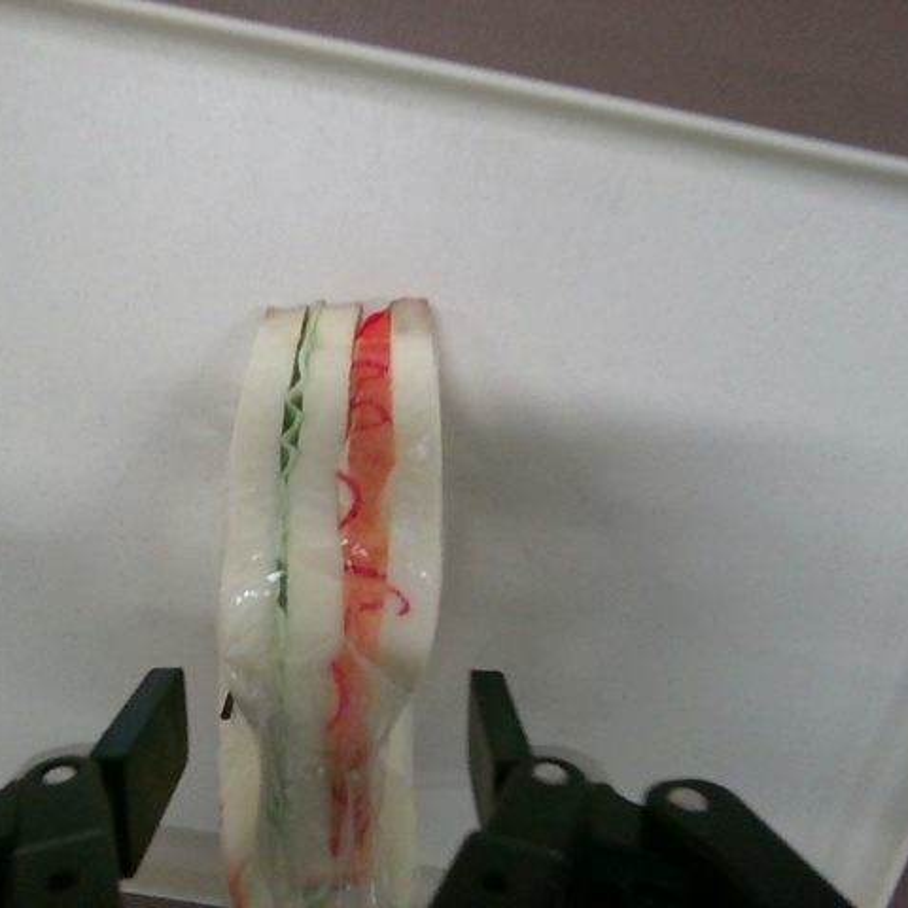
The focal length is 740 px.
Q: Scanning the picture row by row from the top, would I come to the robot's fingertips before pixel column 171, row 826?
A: yes
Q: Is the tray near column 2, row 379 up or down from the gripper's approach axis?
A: up
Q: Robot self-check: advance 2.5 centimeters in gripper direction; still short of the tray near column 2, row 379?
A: yes
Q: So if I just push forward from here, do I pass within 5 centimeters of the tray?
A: no
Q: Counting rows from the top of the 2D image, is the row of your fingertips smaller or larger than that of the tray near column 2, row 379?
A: larger
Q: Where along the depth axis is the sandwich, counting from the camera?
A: 15.3 centimeters
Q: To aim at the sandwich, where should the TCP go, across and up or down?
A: 0.2 centimeters right, 2.4 centimeters up
